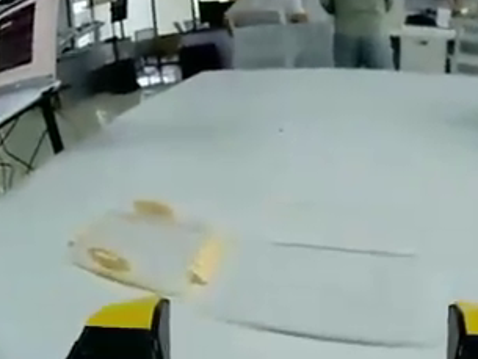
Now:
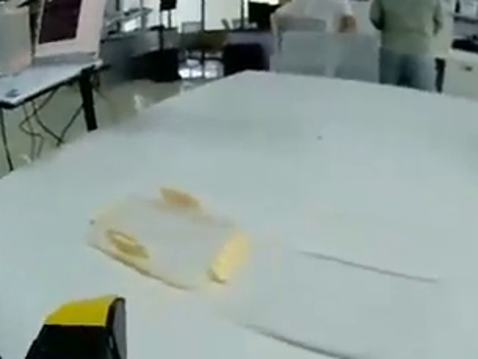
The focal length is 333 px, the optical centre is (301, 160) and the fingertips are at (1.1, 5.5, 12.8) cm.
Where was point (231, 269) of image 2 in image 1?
[210, 269]
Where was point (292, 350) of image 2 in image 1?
[278, 338]
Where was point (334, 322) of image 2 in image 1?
[314, 306]
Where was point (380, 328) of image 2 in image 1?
[358, 307]
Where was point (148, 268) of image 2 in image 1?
[131, 280]
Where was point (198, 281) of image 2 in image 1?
[180, 285]
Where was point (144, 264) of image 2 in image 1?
[127, 276]
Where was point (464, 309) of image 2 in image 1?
[438, 280]
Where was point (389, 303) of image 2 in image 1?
[364, 282]
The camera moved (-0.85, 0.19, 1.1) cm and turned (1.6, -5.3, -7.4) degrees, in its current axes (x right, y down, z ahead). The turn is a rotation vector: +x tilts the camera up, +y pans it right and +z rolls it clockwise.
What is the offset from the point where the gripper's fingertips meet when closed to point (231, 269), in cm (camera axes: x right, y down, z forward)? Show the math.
Same point in image 1: (210, 269)
Lens distortion: small
Corrected for the turn = (210, 269) rotated by (-1.6, 5.3, 7.4) degrees = (228, 266)
Parallax in x = 228 − 231 = -3 px, too small to triangulate
Depth by eye ≈ 30.8 cm
Right of the camera ≈ -6.8 cm
Down from the camera ≈ 10.7 cm
From the fingertips = (right, down, depth) − fingertips = (-6.8, 10.7, 30.8) − (1.1, 5.5, 12.8) = (-7.9, 5.2, 18.0) cm
If I closed now, would that point be between the fingertips? no
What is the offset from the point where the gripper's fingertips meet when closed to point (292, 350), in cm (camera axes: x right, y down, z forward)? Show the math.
Same point in image 1: (278, 338)
Lens distortion: too large to triangulate
Depth by eye ≈ 22.6 cm
Right of the camera ≈ -0.7 cm
Down from the camera ≈ 14.6 cm
From the fingertips = (right, down, depth) − fingertips = (-0.7, 14.6, 22.6) − (1.1, 5.5, 12.8) = (-1.8, 9.1, 9.8) cm
If I closed now, would that point be between the fingertips? no
